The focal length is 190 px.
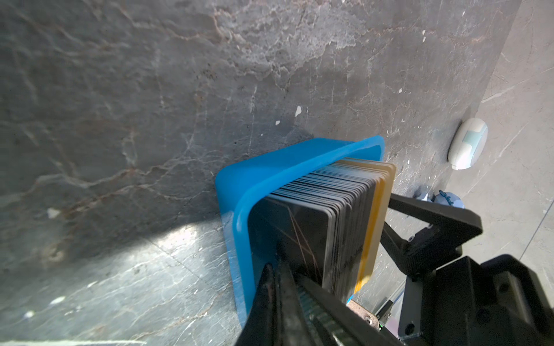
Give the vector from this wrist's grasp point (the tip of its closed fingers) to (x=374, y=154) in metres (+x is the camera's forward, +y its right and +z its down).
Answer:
(0.021, 0.059, -0.056)

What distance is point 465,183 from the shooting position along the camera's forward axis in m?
0.554

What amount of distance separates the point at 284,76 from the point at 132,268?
4.43 inches

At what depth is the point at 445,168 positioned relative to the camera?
1.504 ft

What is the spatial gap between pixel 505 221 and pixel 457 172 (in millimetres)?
148

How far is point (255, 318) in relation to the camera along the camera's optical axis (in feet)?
0.214

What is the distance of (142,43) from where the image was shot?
6.6 centimetres

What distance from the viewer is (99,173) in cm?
6.9

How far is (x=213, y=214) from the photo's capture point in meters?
0.103

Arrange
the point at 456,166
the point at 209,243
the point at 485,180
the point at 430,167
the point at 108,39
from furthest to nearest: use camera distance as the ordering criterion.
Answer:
1. the point at 485,180
2. the point at 456,166
3. the point at 430,167
4. the point at 209,243
5. the point at 108,39

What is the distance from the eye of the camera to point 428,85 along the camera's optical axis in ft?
0.766

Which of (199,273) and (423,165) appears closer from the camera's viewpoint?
(199,273)

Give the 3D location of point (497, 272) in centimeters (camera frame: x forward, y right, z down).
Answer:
(11.6, 13.2, 6.1)

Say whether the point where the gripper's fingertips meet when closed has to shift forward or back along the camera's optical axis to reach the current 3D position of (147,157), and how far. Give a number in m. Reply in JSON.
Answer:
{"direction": "back", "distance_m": 0.017}

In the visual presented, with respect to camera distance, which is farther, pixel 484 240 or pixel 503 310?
pixel 484 240

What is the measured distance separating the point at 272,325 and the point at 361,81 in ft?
0.502

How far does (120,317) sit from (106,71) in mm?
99

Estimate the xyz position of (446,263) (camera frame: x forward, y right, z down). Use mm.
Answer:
(141, 123, 68)

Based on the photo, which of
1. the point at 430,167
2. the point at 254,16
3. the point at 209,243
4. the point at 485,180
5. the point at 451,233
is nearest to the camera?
the point at 254,16

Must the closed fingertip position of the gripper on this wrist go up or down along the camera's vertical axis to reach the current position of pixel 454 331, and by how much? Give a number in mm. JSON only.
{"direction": "down", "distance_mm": 37}

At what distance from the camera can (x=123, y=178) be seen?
0.074 metres

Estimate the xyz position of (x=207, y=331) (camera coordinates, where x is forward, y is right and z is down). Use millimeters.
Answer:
(127, -45, 103)

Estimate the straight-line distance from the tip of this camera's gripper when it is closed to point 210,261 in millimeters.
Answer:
41

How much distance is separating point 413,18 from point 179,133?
209 mm

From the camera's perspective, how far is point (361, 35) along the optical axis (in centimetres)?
13.2

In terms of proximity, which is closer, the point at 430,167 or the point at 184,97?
the point at 184,97

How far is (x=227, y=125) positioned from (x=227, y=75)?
21 mm
